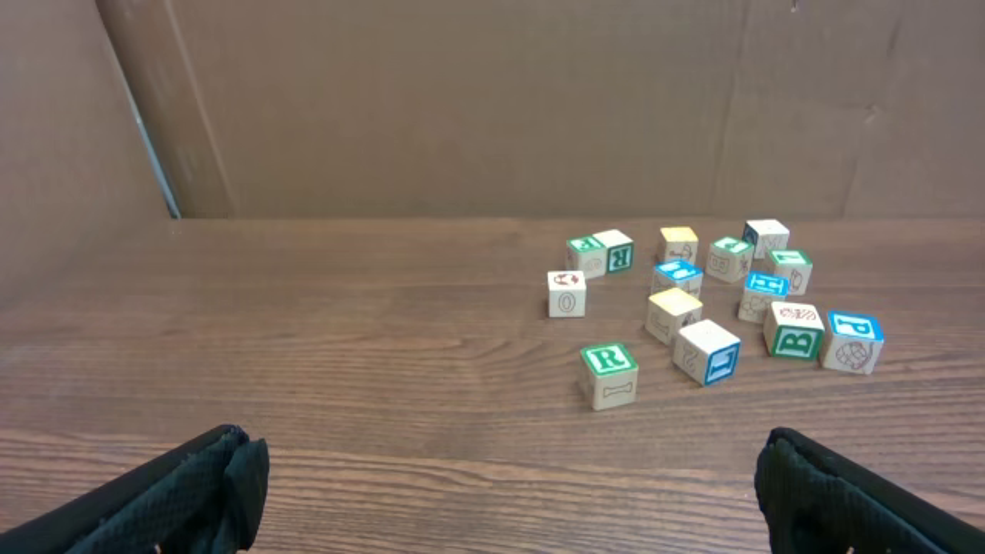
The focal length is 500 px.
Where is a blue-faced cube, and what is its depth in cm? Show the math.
Pixel: (767, 287)
Opposite edges: (757, 322), (769, 276)
Apparent size = √((769 − 757)² + (322 − 276)²) = 48 px
True size ≈ 3.8 cm
Distance = focal length × true size / apparent size = 500 × 3.8 / 48 = 39.6 cm
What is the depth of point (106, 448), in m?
0.33
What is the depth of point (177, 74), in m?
0.62
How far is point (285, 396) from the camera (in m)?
0.36
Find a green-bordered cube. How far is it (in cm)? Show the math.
Pixel: (610, 371)
Opposite edges: (608, 343), (608, 407)
Apparent size = 407 − 343 = 64 px
True size ≈ 4.1 cm
Distance = focal length × true size / apparent size = 500 × 4.1 / 64 = 32.0 cm
